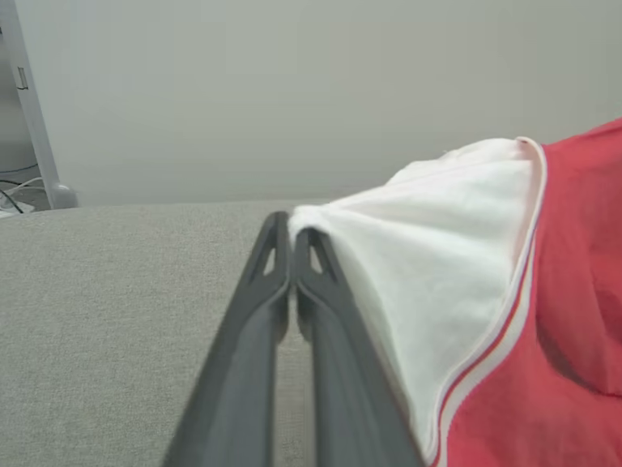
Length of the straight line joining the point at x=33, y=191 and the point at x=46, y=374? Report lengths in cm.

about 93.3 centimeters

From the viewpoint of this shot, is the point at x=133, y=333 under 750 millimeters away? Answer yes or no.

yes

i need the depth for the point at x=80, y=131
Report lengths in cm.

about 52.5 centimeters

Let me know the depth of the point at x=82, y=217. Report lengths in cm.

about 41.7 centimeters

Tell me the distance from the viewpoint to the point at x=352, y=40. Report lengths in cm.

about 54.0 centimeters

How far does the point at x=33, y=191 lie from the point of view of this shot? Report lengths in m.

about 0.991 meters

